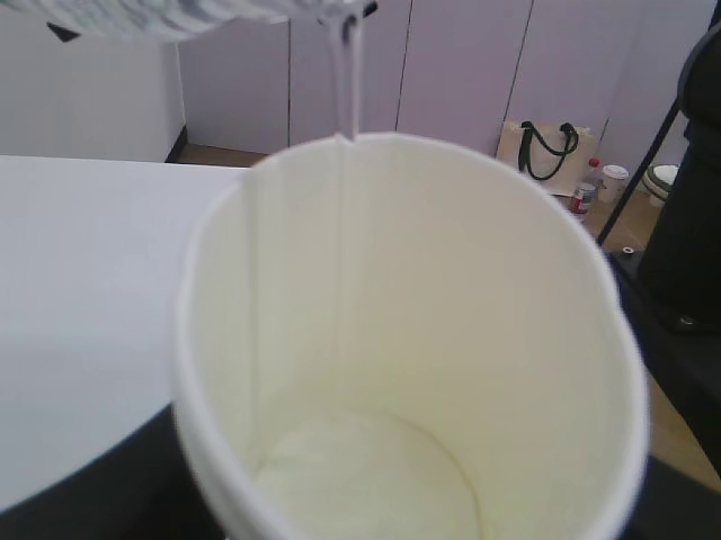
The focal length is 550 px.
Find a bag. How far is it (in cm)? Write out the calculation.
Location: (549, 152)
Opposite edges: (499, 144), (587, 165)
Apparent size = √((587 - 499)² + (165 - 144)²) = 90 px
True size ≈ 37.4 cm
Distance = focal length × true size / apparent size = 550 × 37.4 / 90 = 228.6 cm
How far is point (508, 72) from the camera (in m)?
2.003
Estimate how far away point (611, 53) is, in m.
2.000
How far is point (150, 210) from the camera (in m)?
0.419
